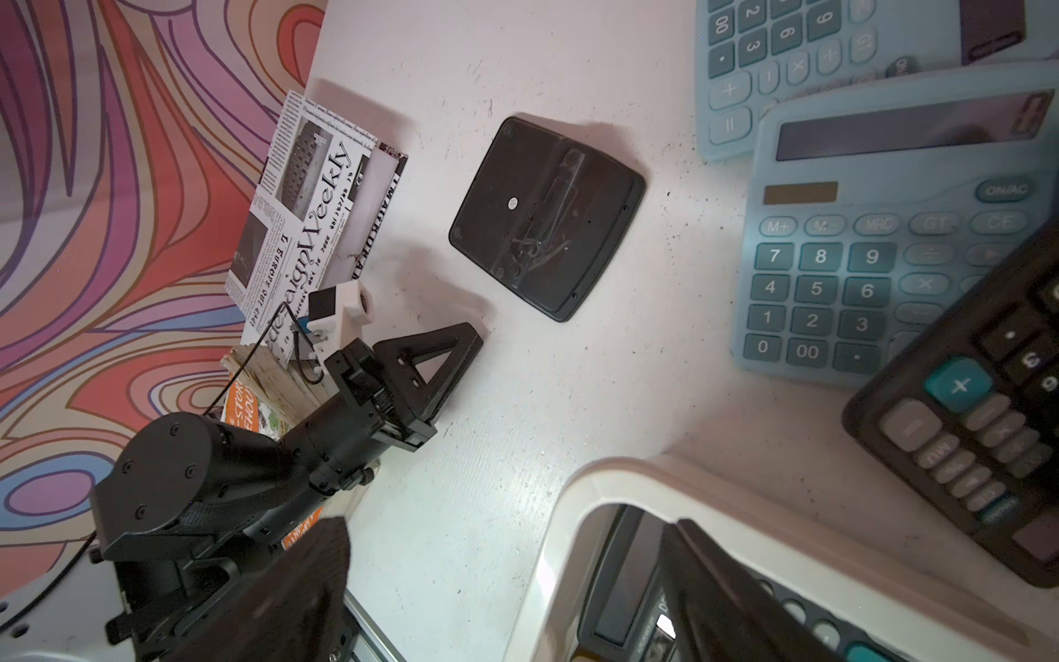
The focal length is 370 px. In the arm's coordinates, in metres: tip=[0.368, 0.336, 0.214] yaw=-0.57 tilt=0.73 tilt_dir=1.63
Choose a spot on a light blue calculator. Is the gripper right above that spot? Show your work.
Light blue calculator: at (902, 185)
Going straight down, the gripper lands at: (578, 486)
Offset right in the picture ≈ 0.140 m
Offset up in the picture ≈ 0.132 m
Picture right, in the arm's axes = (cos(yaw), sin(yaw)) = (cos(-0.57), sin(-0.57)) = (0.842, -0.540)
Picture up, in the arm's axes = (-sin(yaw), cos(yaw)) = (0.540, 0.842)
Move = offset right · picture right + offset up · picture up = 0.140 · (0.842, -0.540) + 0.132 · (0.540, 0.842) = (0.189, 0.036) m
Target = tip + move = (0.368, 0.336) + (0.189, 0.036) = (0.557, 0.372) m
Length of the move = √(0.189² + 0.036²) = 0.192 m
Lined up (within 0.02 m)? 0.192 ≥ 0.02, so no
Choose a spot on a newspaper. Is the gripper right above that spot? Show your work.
Newspaper: at (317, 212)
Going straight down, the gripper lands at: (578, 486)
Offset right in the picture ≈ -0.317 m
Offset up in the picture ≈ 0.197 m
Picture right, in the arm's axes = (cos(yaw), sin(yaw)) = (cos(-0.57), sin(-0.57)) = (0.842, -0.540)
Picture up, in the arm's axes = (-sin(yaw), cos(yaw)) = (0.540, 0.842)
Move = offset right · picture right + offset up · picture up = -0.317 · (0.842, -0.540) + 0.197 · (0.540, 0.842) = (-0.161, 0.337) m
Target = tip + move = (0.368, 0.336) + (-0.161, 0.337) = (0.207, 0.673) m
Length of the move = √((-0.161)² + 0.337²) = 0.373 m
Lined up (within 0.02 m)? 0.373 ≥ 0.02, so no
